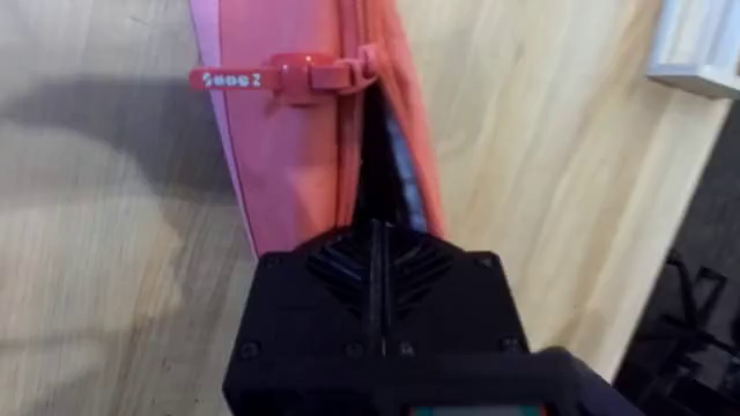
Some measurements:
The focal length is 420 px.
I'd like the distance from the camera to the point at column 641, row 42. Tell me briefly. Around 335 millimetres.
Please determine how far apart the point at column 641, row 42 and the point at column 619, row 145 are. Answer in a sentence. I get 82 millimetres.
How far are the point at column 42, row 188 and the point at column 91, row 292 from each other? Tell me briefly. ~58 millimetres
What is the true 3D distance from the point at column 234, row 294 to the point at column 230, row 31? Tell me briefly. Just about 146 millimetres.
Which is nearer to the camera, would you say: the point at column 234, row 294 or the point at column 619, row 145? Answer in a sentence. The point at column 234, row 294 sits closer.
